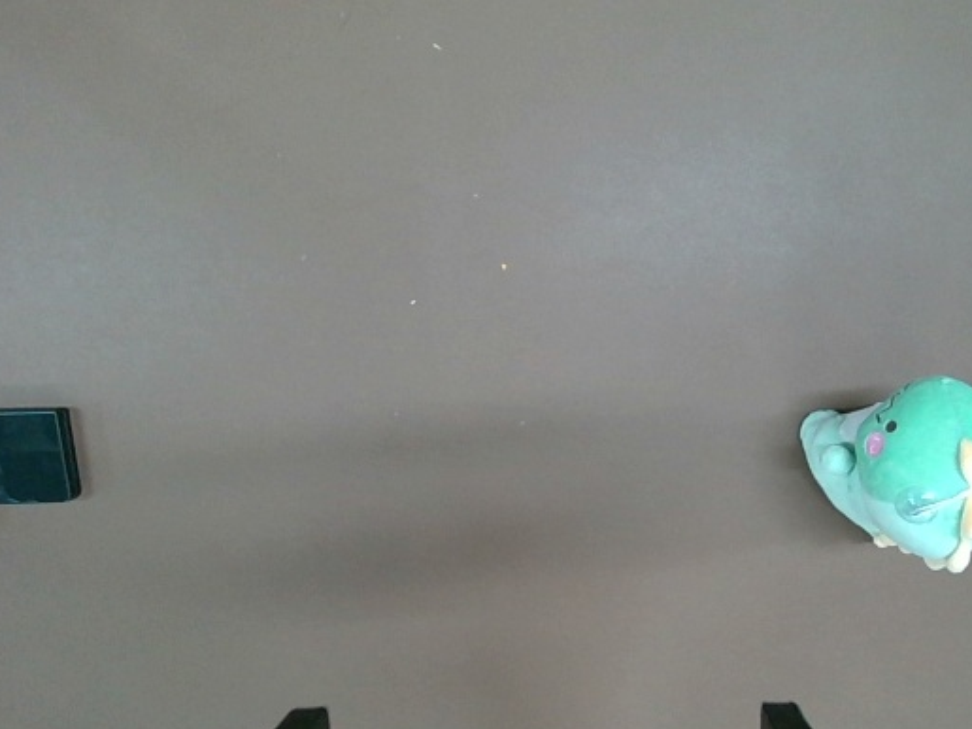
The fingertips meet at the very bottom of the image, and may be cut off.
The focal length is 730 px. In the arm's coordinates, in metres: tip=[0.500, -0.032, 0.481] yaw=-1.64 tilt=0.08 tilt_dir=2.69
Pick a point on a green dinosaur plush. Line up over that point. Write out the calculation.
Green dinosaur plush: pixel (921, 469)
Spot straight below the gripper: (594, 414)
Gap right in the picture: about 0.216 m
Gap up in the picture: about -0.014 m
Picture right, in the arm's axes = (cos(yaw), sin(yaw)) = (cos(-1.64), sin(-1.64)) = (-0.069, -0.998)
Picture up, in the arm's axes = (-sin(yaw), cos(yaw)) = (0.998, -0.069)
Move = gap right * picture right + gap up * picture up = 0.216 * (-0.069, -0.998) + (-0.014) * (0.998, -0.069) = (-0.029, -0.215) m
Target = tip + move = (0.500, -0.032) + (-0.029, -0.215) = (0.471, -0.247) m
Length of the move = sqrt((-0.029)^2 + (-0.215)^2) = 0.217 m
Lined up already (within 0.02 m)? 0.217 >= 0.02, so no
